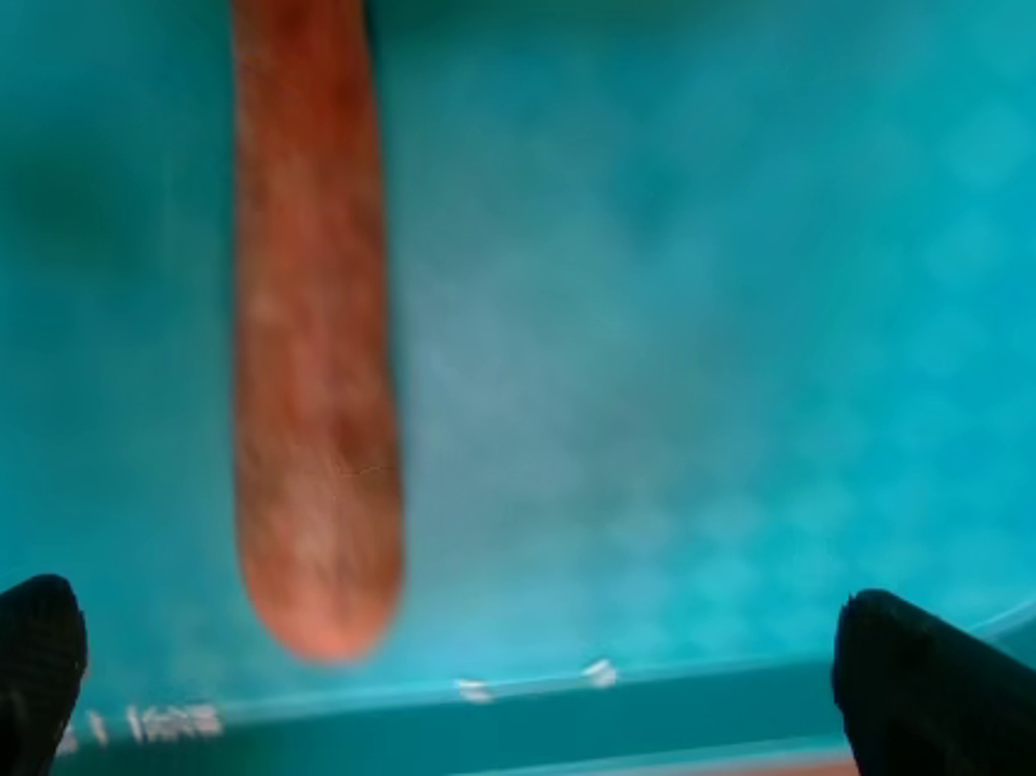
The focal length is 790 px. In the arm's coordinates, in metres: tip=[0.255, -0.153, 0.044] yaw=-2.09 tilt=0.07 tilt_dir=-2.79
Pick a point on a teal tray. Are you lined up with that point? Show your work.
Teal tray: pixel (808, 139)
Going straight down, the gripper lands at: (444, 399)
Offset right in the picture ~ 0.054 m
Offset up in the picture ~ 0.046 m
Picture right, in the arm's axes = (cos(yaw), sin(yaw)) = (cos(-2.09), sin(-2.09)) = (-0.496, -0.868)
Picture up, in the arm's axes = (-sin(yaw), cos(yaw)) = (0.868, -0.496)
Move = offset right * picture right + offset up * picture up = 0.054 * (-0.496, -0.868) + 0.046 * (0.868, -0.496) = (0.013, -0.070) m
Target = tip + move = (0.255, -0.153) + (0.013, -0.070) = (0.268, -0.223) m
Length of the move = sqrt(0.013**2 + (-0.070)**2) = 0.071 m
Lined up (within 0.02 m)? 0.071 >= 0.02, so no
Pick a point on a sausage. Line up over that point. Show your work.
Sausage: pixel (317, 448)
Going straight down, the gripper lands at: (444, 399)
Offset right in the picture ~ -0.018 m
Offset up in the picture ~ 0.008 m (measured parallel to the ground, though from here the point appears below the landing spot)
Picture right, in the arm's axes = (cos(yaw), sin(yaw)) = (cos(-2.09), sin(-2.09)) = (-0.496, -0.868)
Picture up, in the arm's axes = (-sin(yaw), cos(yaw)) = (0.868, -0.496)
Move = offset right * picture right + offset up * picture up = -0.018 * (-0.496, -0.868) + 0.008 * (0.868, -0.496) = (0.016, 0.012) m
Target = tip + move = (0.255, -0.153) + (0.016, 0.012) = (0.271, -0.141) m
Length of the move = sqrt(0.016**2 + 0.012**2) = 0.02000 m
Lined up before moving (within 0.02 m)? 0.02000 >= 0.02, so no
